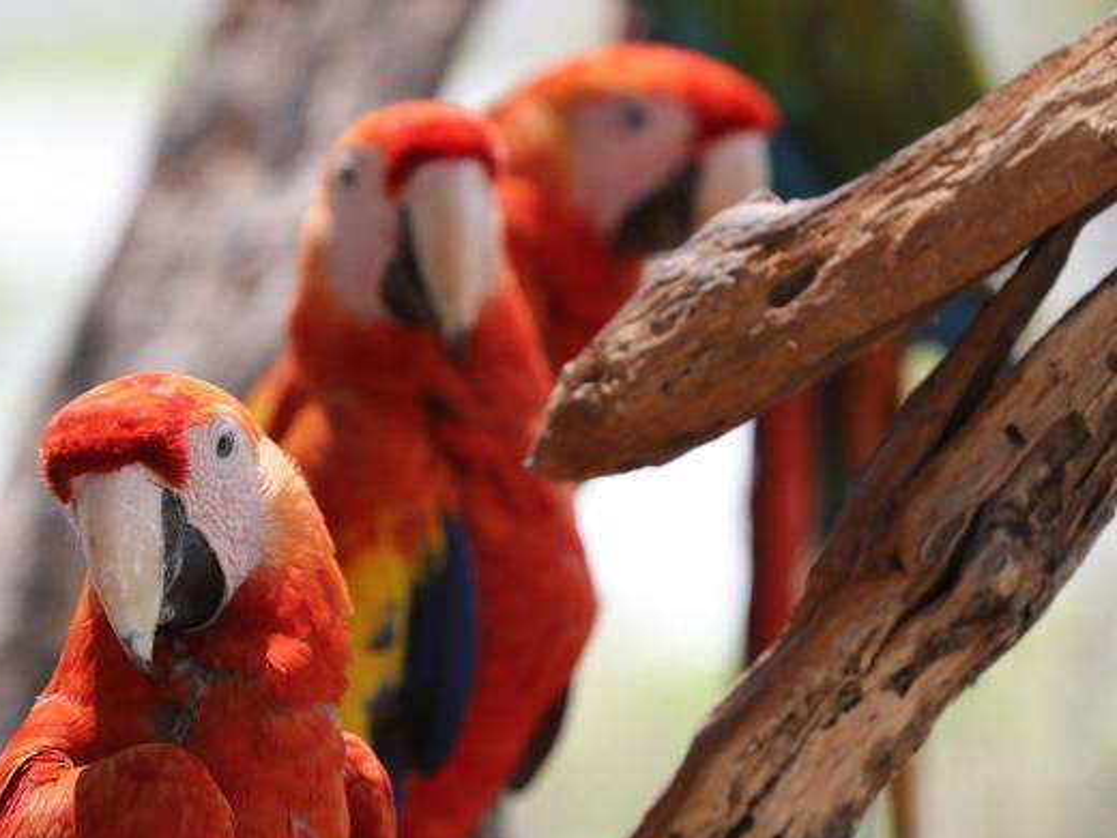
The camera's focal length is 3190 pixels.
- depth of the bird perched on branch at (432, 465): 53 in
